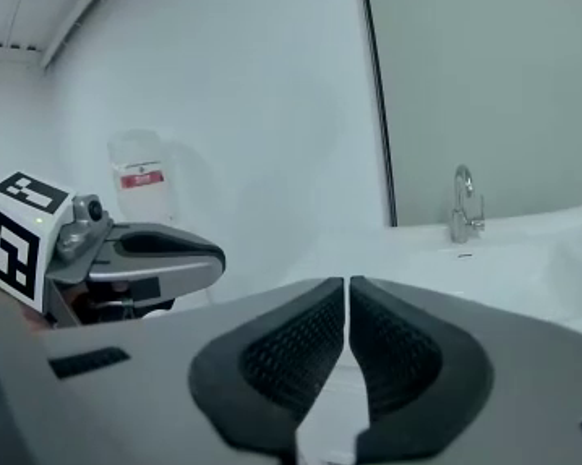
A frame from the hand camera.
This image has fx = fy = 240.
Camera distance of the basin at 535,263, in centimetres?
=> 53.5 cm
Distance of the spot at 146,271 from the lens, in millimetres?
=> 180 mm
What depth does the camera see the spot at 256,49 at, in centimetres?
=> 83.2 cm
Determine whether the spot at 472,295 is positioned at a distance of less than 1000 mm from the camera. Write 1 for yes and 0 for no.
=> 1
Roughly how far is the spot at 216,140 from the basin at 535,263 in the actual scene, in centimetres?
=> 131.8 cm
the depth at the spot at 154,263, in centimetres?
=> 18.8 cm
